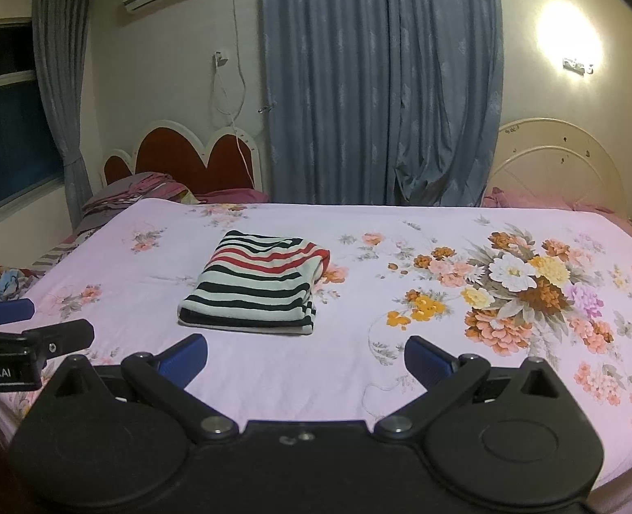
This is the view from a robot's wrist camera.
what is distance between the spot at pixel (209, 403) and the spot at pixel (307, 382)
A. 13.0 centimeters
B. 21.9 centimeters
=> A. 13.0 centimeters
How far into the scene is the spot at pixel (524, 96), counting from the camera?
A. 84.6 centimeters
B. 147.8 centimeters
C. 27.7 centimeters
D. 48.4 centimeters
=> B. 147.8 centimeters
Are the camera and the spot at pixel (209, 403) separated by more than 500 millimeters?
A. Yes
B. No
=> B. No
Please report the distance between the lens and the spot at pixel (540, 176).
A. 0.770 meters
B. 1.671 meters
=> B. 1.671 meters
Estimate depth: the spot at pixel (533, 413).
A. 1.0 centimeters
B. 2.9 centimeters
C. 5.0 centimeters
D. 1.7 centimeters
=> C. 5.0 centimeters
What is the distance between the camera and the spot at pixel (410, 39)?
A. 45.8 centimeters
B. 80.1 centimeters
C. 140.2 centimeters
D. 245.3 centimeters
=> C. 140.2 centimeters
